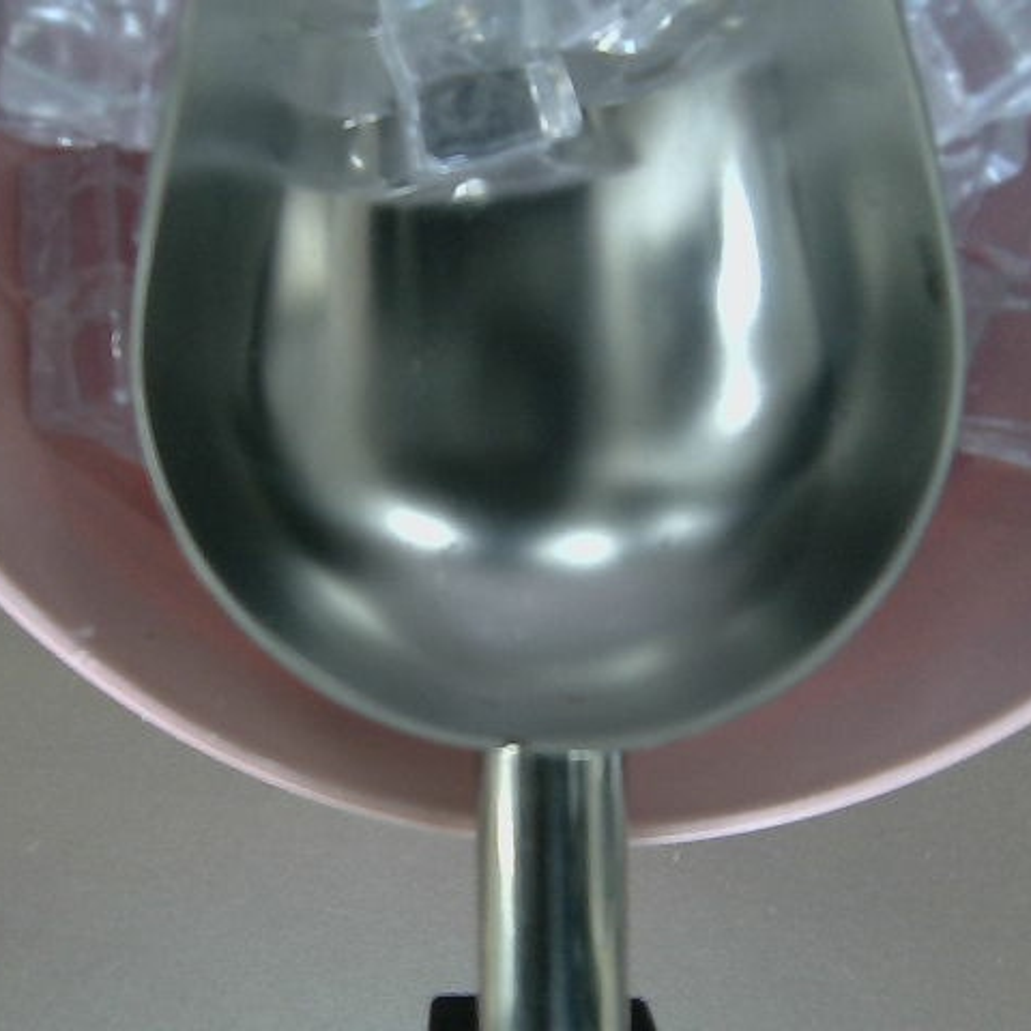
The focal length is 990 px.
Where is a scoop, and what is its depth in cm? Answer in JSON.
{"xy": [546, 368], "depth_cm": 12.6}
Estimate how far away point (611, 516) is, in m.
0.121
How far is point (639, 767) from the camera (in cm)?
14.0
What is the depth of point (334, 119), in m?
0.133
